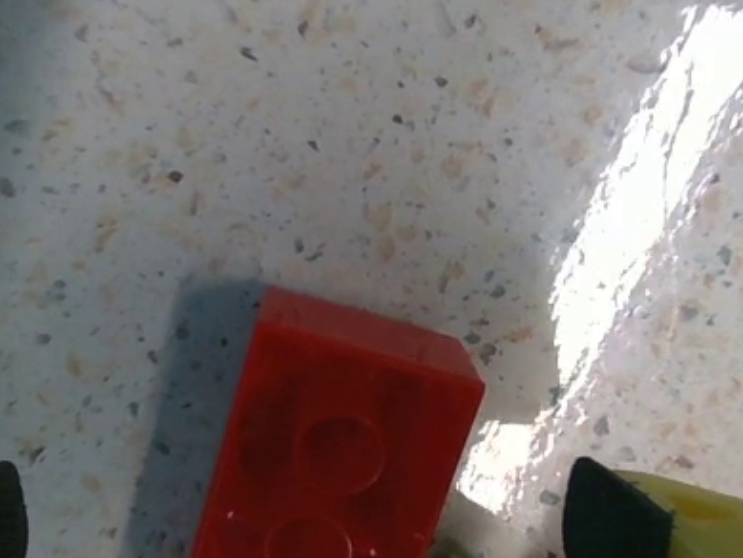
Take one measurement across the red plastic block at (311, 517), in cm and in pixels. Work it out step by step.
Actual span ~ 3.2 cm
Endpoints: (211, 488), (425, 550)
Span in the image = sqrt((425 - 211)**2 + (550 - 488)**2) = 223 px
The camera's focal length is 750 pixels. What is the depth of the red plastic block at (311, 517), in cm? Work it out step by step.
Distance = focal length * actual span / span in the image = 750 * 3.2 / 223 = 10.8 cm
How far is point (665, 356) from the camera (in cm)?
12.0
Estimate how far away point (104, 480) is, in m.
0.127
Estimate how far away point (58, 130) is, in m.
0.115
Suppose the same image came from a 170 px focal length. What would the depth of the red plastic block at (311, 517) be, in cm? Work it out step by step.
Distance = focal length * actual span / span in the image = 170 * 3.2 / 223 = 2.4 cm
